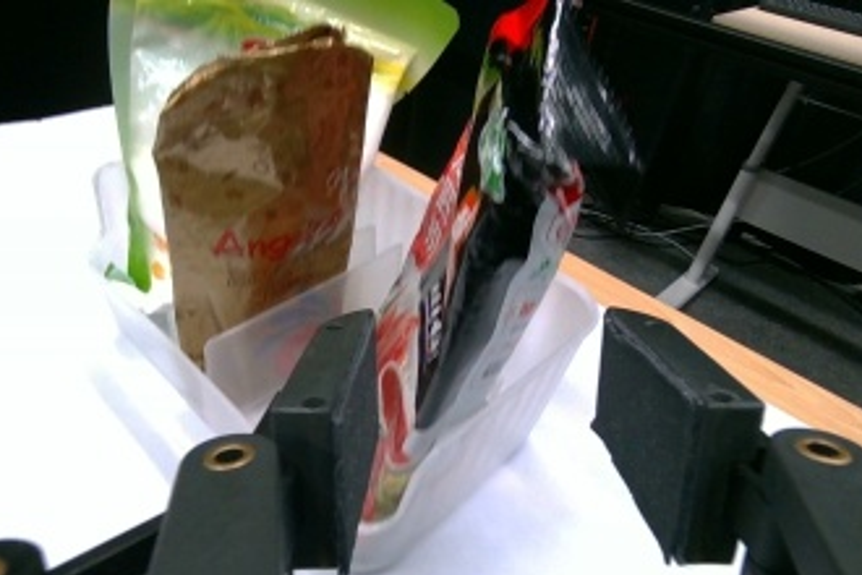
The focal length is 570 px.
Q1. The brown packet at pixel <262, 116>: how wide? Round it. Spell it out.
A1. Eight centimetres

Q2. Estimate depth: the brown packet at pixel <262, 116>. Round it. Spell it out.
A2. Twenty centimetres

